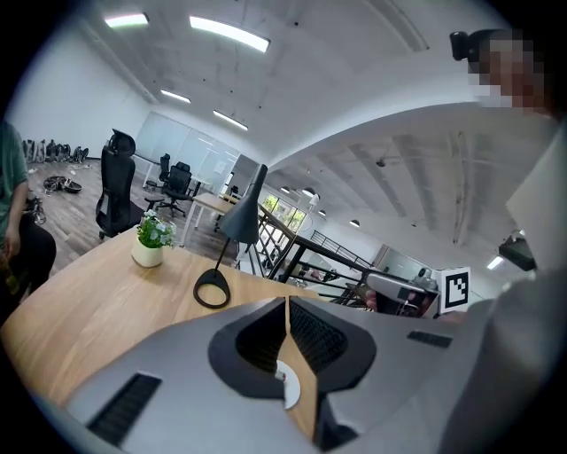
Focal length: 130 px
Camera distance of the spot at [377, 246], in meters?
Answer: ~5.215 m
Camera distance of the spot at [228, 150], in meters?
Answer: ~4.328 m
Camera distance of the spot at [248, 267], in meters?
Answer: ~1.931 m
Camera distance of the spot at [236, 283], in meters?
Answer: ~0.593 m
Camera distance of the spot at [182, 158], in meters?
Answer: ~3.696 m
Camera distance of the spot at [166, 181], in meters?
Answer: ~2.282 m
